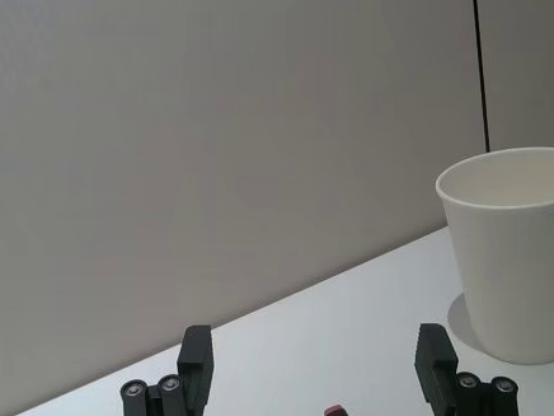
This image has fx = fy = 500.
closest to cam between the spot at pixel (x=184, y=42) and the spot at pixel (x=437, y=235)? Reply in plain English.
Out of the spot at pixel (x=184, y=42) and the spot at pixel (x=437, y=235), closest to the camera is the spot at pixel (x=184, y=42).
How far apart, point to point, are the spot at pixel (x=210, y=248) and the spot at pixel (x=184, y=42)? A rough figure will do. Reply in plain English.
Between the spot at pixel (x=210, y=248) and the spot at pixel (x=184, y=42), the distance is 16 centimetres.
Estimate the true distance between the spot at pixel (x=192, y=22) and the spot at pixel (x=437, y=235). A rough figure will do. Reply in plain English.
As the crow flies, the spot at pixel (x=192, y=22) to the spot at pixel (x=437, y=235) is 29 centimetres.
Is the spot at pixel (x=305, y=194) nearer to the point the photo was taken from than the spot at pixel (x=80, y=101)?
no
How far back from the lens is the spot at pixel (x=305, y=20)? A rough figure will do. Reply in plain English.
Looking through the camera, the spot at pixel (x=305, y=20) is about 39 centimetres away.
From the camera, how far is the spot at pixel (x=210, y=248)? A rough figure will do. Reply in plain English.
By my estimate, the spot at pixel (x=210, y=248) is 41 centimetres from the camera.
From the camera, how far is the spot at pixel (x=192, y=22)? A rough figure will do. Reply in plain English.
The distance from the camera to the spot at pixel (x=192, y=22) is 36 centimetres.
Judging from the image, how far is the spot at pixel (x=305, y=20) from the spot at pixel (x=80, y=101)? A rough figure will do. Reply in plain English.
The distance separating the spot at pixel (x=305, y=20) and the spot at pixel (x=80, y=101) is roughly 17 centimetres.
